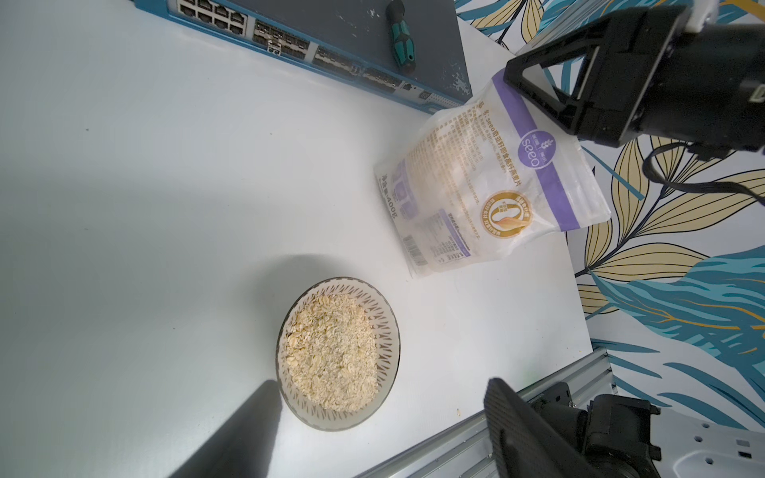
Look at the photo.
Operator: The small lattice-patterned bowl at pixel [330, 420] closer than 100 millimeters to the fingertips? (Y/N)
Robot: N
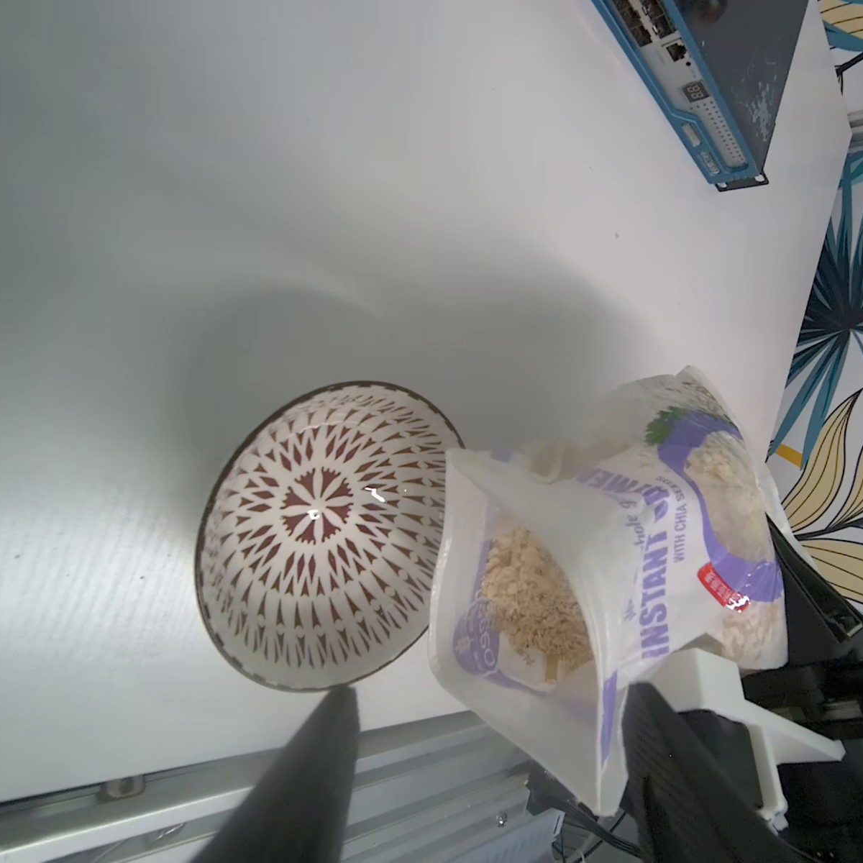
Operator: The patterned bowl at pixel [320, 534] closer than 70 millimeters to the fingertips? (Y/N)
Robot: N
